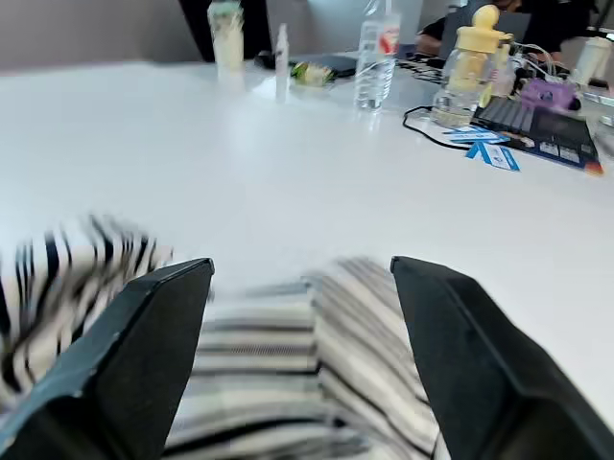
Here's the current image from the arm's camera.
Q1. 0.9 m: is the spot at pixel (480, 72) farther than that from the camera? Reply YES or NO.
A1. NO

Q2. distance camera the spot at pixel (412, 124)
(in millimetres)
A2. I'd say 577 mm.

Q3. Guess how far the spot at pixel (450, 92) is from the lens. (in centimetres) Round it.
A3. I'd say 56 cm.

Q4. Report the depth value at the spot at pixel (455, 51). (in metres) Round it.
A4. The camera is 0.55 m from the spot at pixel (455, 51).

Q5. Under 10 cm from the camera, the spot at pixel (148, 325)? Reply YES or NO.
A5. YES

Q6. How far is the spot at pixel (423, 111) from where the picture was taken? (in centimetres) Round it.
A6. I'd say 65 cm.

